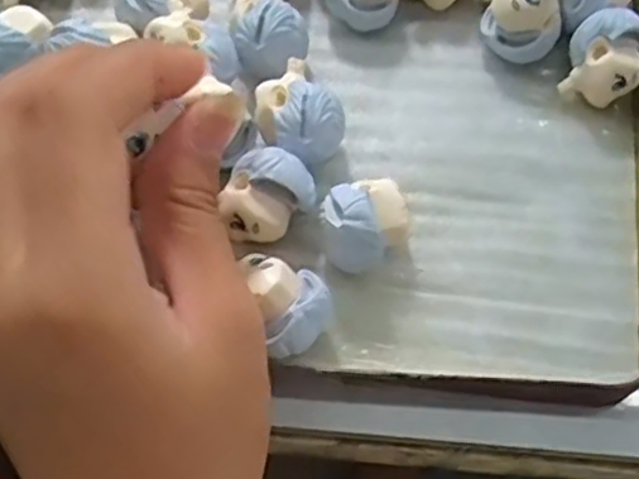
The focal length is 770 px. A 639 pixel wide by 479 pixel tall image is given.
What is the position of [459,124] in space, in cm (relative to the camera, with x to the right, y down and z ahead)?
(4.3, -3.5, 24.0)

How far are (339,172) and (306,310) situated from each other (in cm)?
5.6

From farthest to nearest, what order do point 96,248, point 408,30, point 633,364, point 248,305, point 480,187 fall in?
point 408,30
point 480,187
point 633,364
point 248,305
point 96,248

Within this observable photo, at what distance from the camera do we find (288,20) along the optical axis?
23.8 cm

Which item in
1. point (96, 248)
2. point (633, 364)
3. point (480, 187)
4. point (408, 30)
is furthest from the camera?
point (408, 30)

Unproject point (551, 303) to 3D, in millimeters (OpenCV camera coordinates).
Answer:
(65, 18, 215)

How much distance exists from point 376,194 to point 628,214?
7.9 cm

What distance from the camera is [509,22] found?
23.8 cm

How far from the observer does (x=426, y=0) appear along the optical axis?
0.857 feet

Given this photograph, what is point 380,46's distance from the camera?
0.841 feet

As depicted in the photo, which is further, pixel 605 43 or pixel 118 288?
pixel 605 43

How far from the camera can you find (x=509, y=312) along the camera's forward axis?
21.4 centimetres

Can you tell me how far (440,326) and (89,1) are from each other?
162 mm

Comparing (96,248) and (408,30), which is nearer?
(96,248)

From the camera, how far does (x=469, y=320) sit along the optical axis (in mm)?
213

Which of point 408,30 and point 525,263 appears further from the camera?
point 408,30

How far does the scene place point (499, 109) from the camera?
24.3cm

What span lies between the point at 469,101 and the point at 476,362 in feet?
0.279

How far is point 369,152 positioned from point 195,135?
6.9cm

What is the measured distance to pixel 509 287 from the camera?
8.55 inches

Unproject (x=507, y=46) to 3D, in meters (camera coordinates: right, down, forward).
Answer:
(0.059, -0.060, 0.244)

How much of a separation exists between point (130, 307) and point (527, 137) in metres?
0.139

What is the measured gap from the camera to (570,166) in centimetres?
23.6
